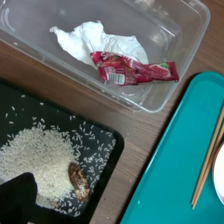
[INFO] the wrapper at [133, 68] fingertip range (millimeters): 220
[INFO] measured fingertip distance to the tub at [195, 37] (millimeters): 271
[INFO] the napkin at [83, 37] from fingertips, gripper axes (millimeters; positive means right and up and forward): [-80, 38, 270]
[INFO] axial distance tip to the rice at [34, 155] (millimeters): 207
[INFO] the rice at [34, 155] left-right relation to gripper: left
